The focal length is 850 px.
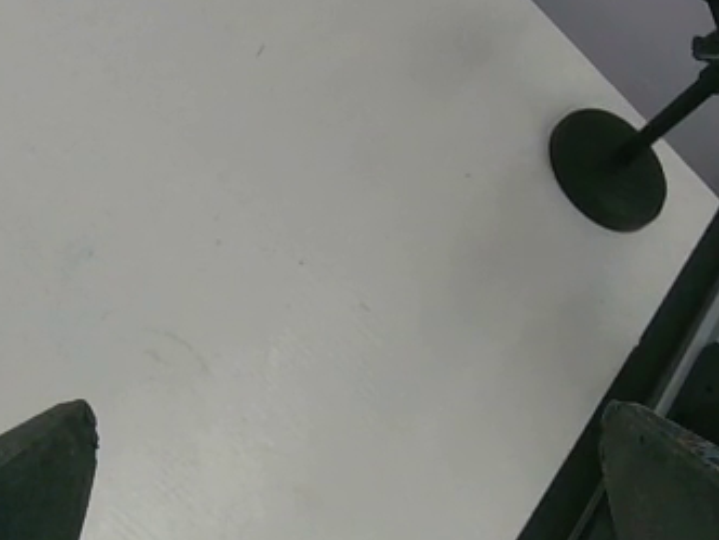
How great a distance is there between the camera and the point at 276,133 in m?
0.572

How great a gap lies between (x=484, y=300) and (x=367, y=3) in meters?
0.254

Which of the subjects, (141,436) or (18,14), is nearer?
(141,436)

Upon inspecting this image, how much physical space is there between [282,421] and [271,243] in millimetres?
114

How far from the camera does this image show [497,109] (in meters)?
0.684

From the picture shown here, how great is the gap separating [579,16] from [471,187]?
273mm

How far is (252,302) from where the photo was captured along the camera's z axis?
506 mm

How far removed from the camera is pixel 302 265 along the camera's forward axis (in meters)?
0.535

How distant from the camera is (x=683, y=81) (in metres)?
0.783

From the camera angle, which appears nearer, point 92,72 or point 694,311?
point 92,72

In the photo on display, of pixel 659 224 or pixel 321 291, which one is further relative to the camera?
pixel 659 224

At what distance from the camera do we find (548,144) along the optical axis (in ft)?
2.283

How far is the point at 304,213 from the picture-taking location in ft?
1.815

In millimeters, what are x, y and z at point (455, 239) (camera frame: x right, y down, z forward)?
(68, -21, 604)

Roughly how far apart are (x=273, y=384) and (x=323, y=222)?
0.398 ft

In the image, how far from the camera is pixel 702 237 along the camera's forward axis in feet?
2.447

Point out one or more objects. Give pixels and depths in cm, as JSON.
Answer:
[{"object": "stand", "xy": [609, 170], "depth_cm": 70.2}]

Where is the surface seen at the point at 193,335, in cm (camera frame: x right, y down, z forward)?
(-9.4, 3.7, 48.0)
